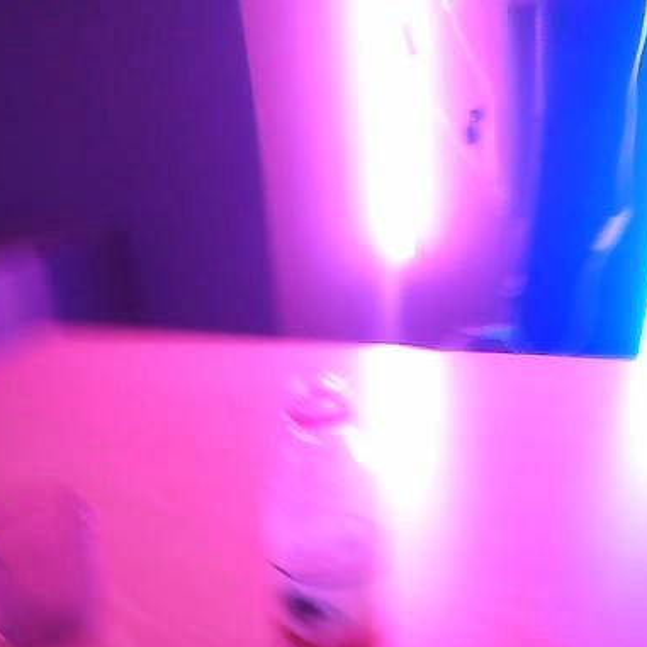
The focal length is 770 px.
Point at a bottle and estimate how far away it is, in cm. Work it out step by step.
Location: (323, 534)
Endpoints: (272, 566), (377, 560)
Size in the image = √((377 - 272)² + (566 - 560)²) = 105 px
Actual size ≈ 5.6 cm
Depth = focal length × actual size / size in the image = 770 × 5.6 / 105 = 41.1 cm
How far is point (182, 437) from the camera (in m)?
0.843
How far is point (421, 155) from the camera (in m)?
1.766
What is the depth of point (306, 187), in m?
1.962
